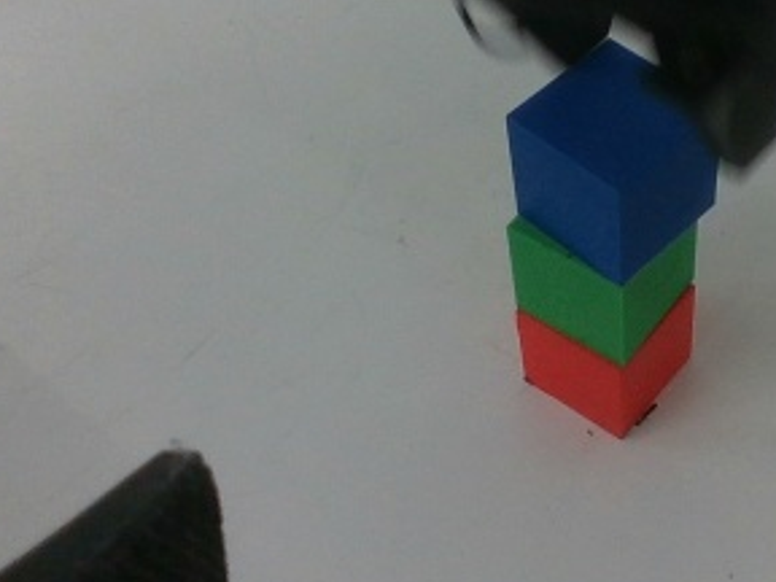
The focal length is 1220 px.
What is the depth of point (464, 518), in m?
0.472
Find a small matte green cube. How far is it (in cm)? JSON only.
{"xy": [607, 313], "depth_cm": 43.0}
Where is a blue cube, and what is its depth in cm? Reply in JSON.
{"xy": [612, 154], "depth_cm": 37.6}
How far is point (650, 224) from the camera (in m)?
0.396
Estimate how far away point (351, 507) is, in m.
0.477
